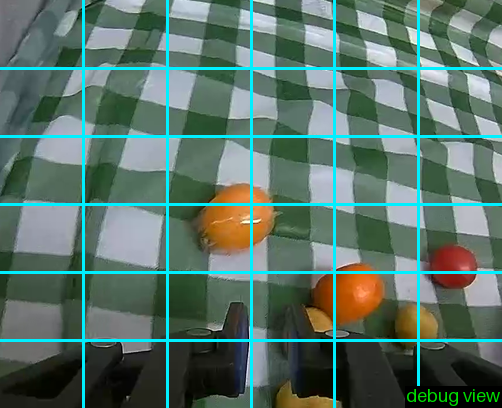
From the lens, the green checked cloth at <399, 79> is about 38.8 cm away.
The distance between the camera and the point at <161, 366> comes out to 8.5 cm.
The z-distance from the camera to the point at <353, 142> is 32.3 cm.
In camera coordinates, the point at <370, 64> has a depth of 38.8 cm.
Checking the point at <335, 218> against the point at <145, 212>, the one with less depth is the point at <145, 212>.
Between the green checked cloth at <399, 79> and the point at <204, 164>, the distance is 22.7 cm.
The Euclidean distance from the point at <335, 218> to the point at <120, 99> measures 16.3 cm.
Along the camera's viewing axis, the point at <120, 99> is 27.9 cm out.
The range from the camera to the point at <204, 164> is 27.0 cm.
